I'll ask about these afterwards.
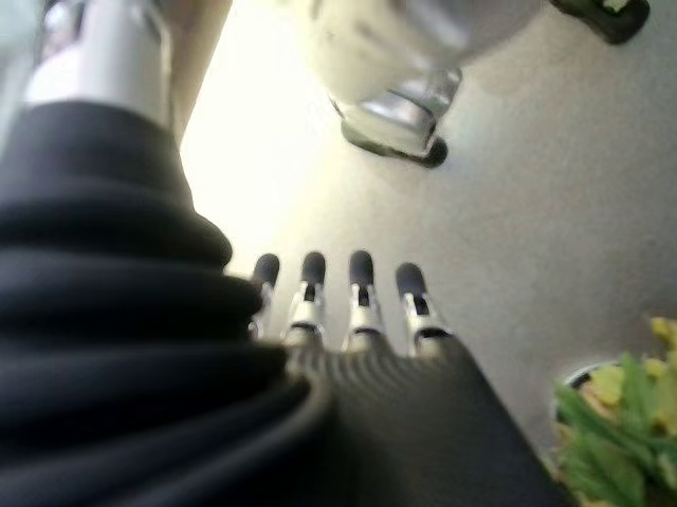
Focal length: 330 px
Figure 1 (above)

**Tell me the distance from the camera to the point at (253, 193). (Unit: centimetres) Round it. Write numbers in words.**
Fifty-nine centimetres.

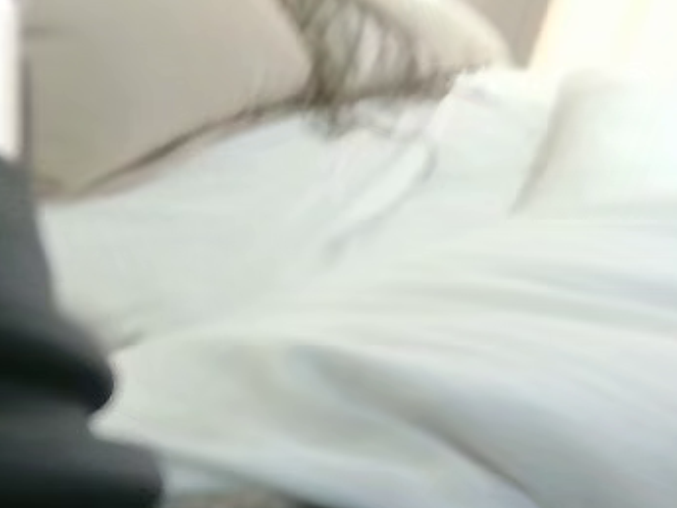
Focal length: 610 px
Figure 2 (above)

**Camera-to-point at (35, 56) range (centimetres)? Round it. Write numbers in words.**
Fifty-seven centimetres.

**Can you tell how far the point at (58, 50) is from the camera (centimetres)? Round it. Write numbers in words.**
Fifty-eight centimetres.

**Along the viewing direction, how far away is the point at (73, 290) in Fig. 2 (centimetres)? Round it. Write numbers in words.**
Forty-two centimetres.

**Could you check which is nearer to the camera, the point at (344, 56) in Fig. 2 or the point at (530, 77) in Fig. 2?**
The point at (344, 56) in Fig. 2.

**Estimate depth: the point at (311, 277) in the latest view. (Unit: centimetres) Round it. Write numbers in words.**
Forty-seven centimetres.

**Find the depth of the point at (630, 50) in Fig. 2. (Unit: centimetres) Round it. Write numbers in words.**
Two hundred ninety-eight centimetres.

